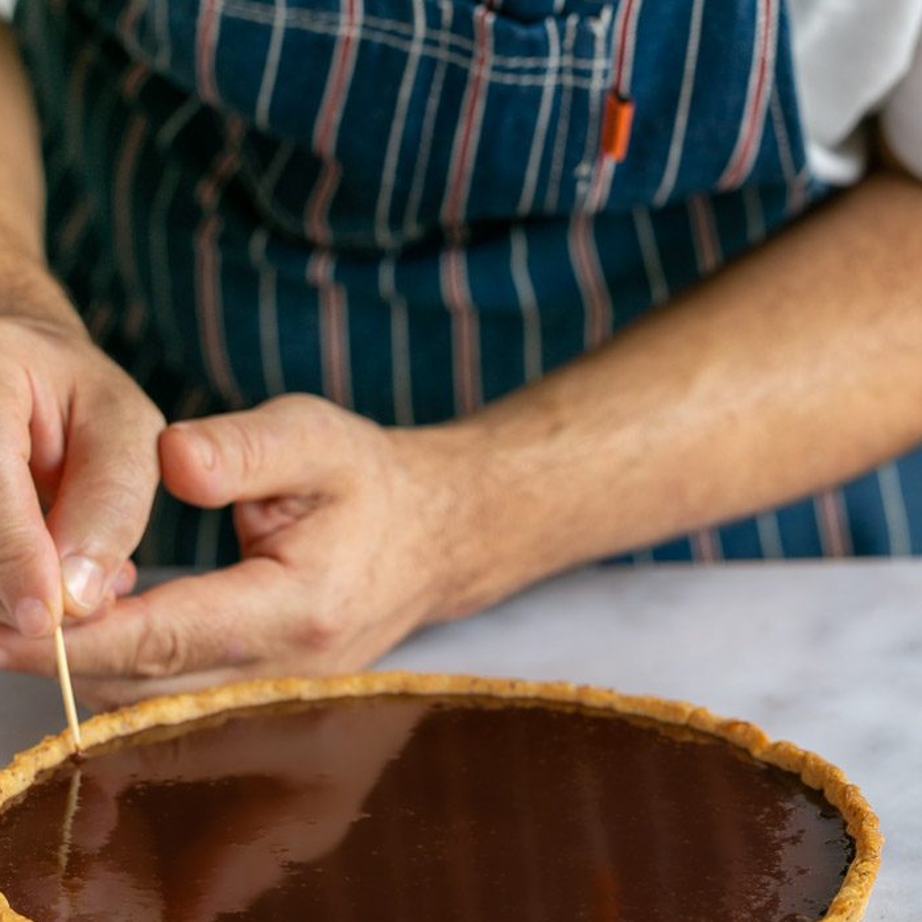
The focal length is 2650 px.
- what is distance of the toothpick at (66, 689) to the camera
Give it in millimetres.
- Maybe 840 mm.
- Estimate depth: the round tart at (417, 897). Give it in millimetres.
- It's about 756 mm away.
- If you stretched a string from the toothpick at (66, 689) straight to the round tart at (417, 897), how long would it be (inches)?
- Roughly 5.9 in.
